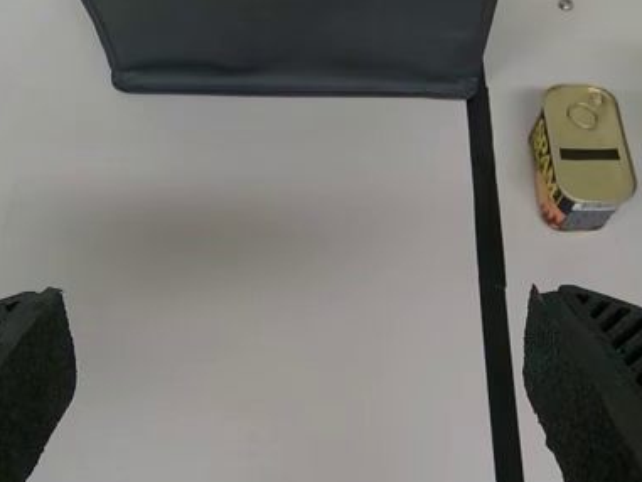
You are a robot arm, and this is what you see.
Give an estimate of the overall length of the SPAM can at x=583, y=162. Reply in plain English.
Best guess, 10.9 centimetres.
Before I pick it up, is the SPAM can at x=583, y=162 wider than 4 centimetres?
yes
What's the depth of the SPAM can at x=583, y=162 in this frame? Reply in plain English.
I'd say 46.2 centimetres.
